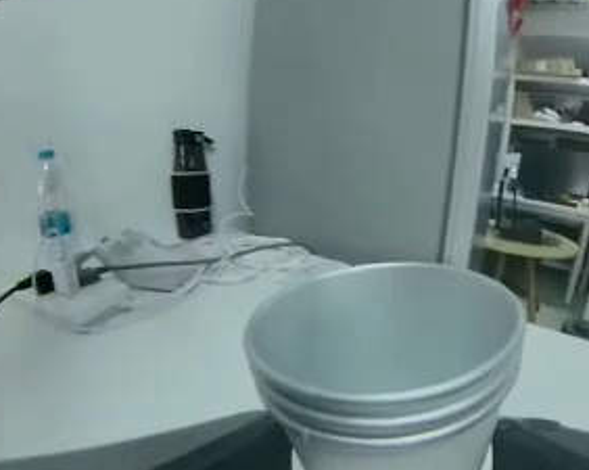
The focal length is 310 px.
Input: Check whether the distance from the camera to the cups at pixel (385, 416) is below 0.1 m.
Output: Yes
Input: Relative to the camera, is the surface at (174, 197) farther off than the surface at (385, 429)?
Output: Yes
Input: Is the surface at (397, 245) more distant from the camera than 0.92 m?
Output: No
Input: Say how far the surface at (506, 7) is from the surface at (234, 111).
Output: 0.693 m
